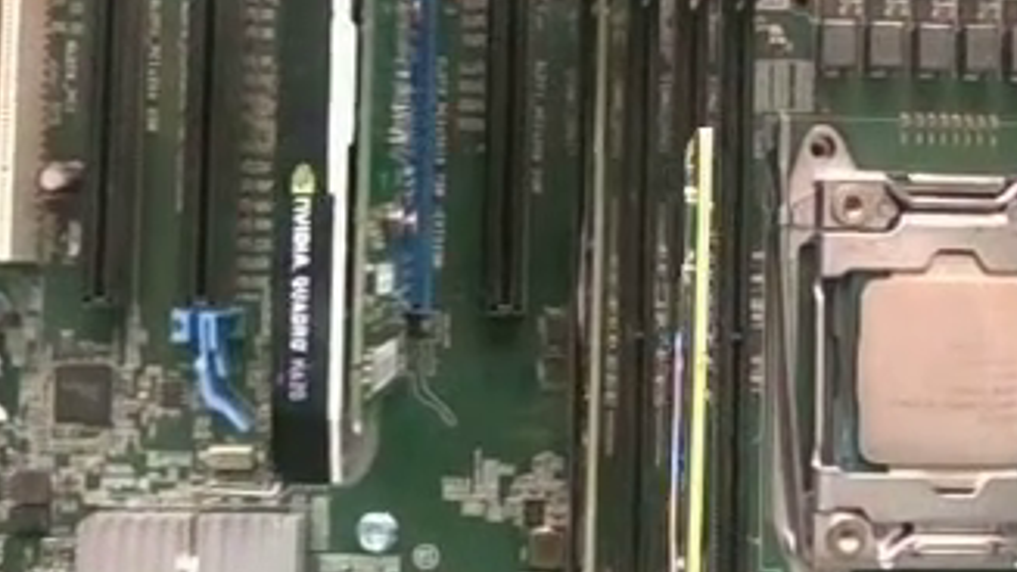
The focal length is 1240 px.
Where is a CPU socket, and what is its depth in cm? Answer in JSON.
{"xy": [953, 433], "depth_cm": 25.9}
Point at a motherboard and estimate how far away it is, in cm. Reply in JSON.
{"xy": [530, 188], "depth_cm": 26.3}
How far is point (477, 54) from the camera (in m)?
0.263
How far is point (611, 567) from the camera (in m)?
0.257
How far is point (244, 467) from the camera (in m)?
0.255
